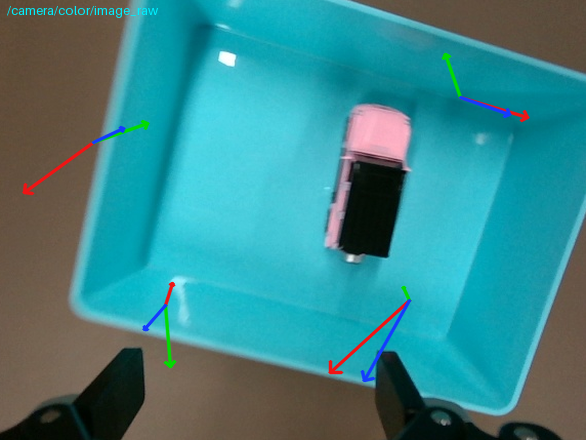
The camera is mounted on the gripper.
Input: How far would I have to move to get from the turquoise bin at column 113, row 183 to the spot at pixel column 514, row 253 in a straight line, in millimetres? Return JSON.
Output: {"result_mm": 312}
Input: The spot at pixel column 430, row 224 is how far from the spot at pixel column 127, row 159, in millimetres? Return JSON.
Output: {"result_mm": 261}
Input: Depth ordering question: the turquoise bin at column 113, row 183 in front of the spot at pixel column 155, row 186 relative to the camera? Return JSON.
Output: {"result": true}
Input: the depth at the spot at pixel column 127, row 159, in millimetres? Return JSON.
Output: {"result_mm": 279}
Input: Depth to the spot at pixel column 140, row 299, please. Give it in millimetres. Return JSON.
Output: {"result_mm": 300}
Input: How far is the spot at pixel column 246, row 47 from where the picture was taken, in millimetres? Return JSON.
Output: {"result_mm": 334}
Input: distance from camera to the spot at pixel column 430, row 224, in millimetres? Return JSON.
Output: {"result_mm": 363}
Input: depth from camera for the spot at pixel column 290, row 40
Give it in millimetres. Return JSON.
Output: {"result_mm": 319}
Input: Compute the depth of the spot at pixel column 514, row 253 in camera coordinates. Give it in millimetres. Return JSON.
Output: {"result_mm": 322}
